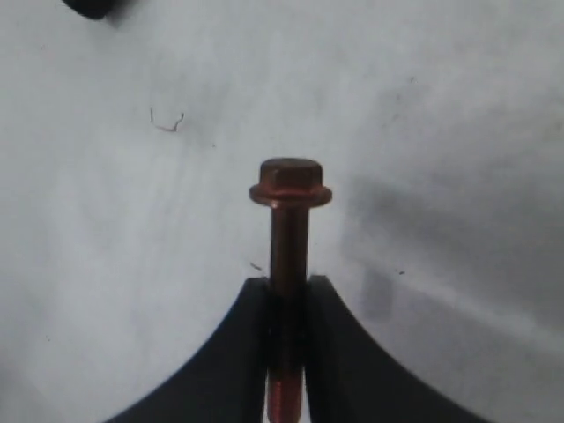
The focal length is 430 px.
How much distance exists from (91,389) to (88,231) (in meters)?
0.087

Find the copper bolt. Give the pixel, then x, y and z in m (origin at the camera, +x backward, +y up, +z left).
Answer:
(290, 229), at (-0.099, -0.008, -0.001)

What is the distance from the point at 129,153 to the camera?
183 mm

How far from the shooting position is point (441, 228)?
0.129 meters

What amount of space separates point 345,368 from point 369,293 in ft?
0.231

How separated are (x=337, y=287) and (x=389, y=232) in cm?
2.8

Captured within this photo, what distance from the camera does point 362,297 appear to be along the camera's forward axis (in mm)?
145

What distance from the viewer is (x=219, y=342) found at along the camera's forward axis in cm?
8.2

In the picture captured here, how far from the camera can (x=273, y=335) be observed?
10.4 centimetres

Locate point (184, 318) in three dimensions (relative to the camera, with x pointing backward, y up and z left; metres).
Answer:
(-0.184, -0.053, 0.044)

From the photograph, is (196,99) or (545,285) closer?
(545,285)

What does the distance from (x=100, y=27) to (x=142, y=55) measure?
2.5 centimetres

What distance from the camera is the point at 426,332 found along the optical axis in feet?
0.448

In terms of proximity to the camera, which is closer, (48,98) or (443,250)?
(443,250)

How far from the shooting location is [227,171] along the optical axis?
161 mm

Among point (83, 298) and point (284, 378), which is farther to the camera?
point (83, 298)

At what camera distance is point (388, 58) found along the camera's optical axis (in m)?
0.129

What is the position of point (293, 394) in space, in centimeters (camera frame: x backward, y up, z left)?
(-10.6, -4.9, -0.2)
